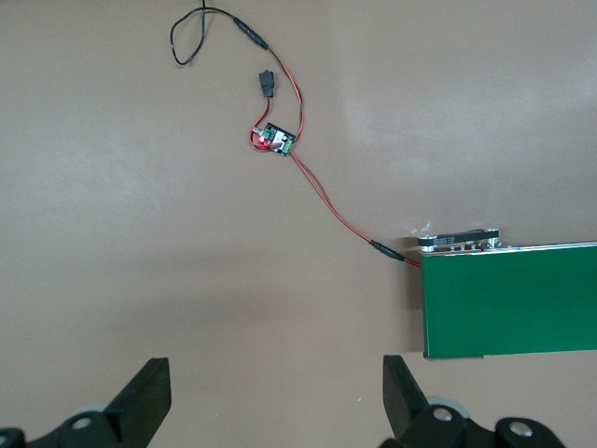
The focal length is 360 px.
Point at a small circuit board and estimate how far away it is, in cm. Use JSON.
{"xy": [281, 140], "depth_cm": 55.6}
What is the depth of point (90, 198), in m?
0.598
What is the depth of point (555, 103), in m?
0.534
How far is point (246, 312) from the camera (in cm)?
60.2
